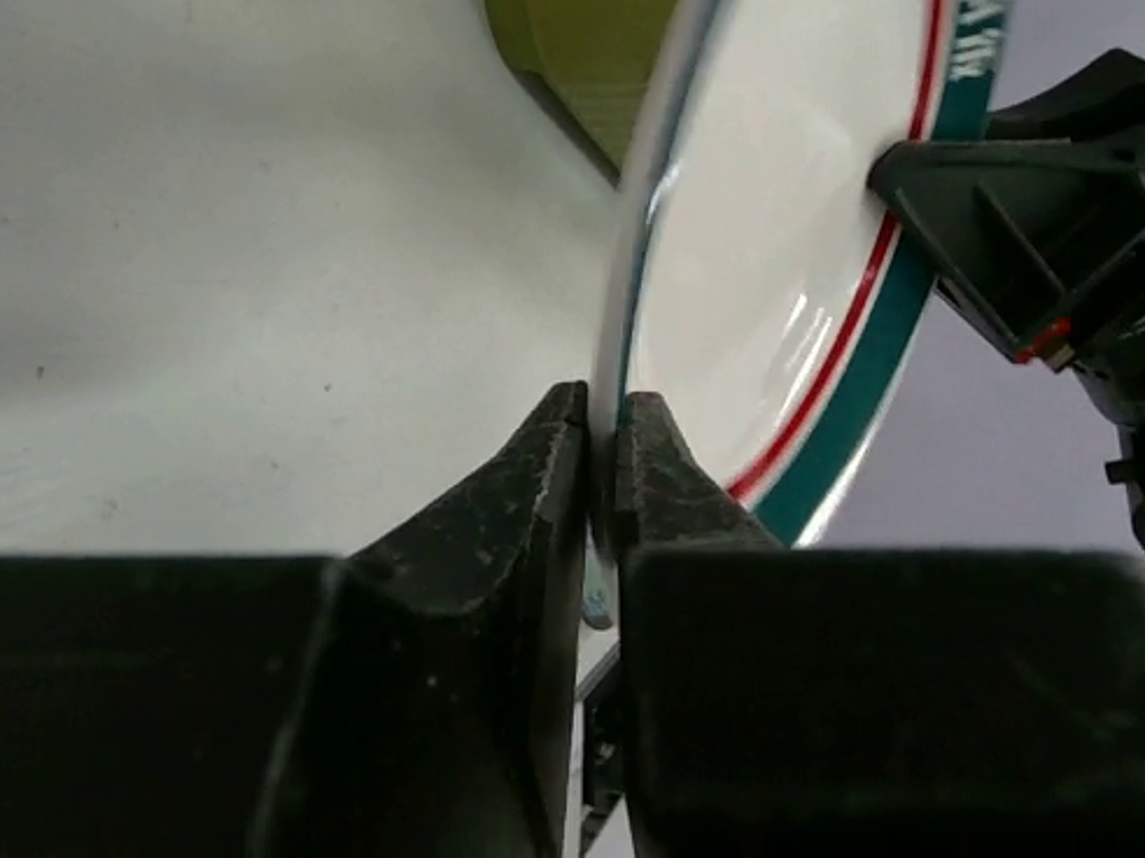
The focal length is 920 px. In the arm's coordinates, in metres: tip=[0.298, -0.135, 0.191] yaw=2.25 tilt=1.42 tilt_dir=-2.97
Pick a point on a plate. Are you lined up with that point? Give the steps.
Plate: pixel (838, 19)
Where the gripper would land if lowered vertically: left of the picture
Error right in the picture ≈ 0.065 m
Error up in the picture ≈ 0.094 m
Picture right, in the arm's axes = (cos(yaw), sin(yaw)) = (cos(2.25), sin(2.25)) = (-0.628, 0.778)
Picture up, in the arm's axes = (-sin(yaw), cos(yaw)) = (-0.778, -0.628)
Move = error right * picture right + error up * picture up = 0.065 * (-0.628, 0.778) + 0.094 * (-0.778, -0.628) = (-0.114, -0.008) m
Target = tip + move = (0.298, -0.135) + (-0.114, -0.008) = (0.184, -0.143) m
Distance to move = sqrt((-0.114)^2 + (-0.008)^2) = 0.114 m
Lined up (within 0.02 m)? 0.114 >= 0.02, so no
